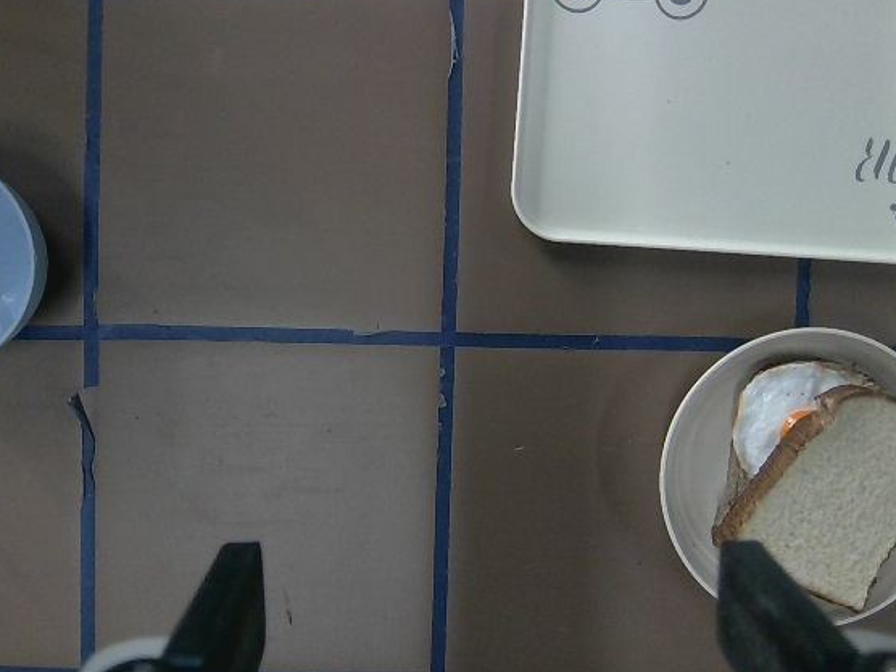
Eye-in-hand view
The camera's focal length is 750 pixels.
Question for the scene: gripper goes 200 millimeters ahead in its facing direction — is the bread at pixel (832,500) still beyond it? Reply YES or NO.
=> YES
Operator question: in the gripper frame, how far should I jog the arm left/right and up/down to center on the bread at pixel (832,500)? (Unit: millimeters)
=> 245 millimeters right, 107 millimeters down
